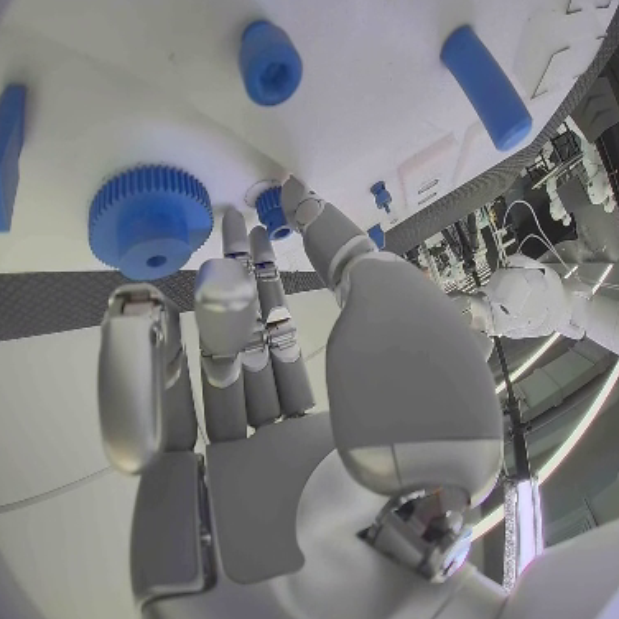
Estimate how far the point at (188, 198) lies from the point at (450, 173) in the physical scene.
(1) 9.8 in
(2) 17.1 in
1
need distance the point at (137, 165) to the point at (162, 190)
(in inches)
0.5 in.
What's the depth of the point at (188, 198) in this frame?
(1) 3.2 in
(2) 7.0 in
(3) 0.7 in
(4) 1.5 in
1
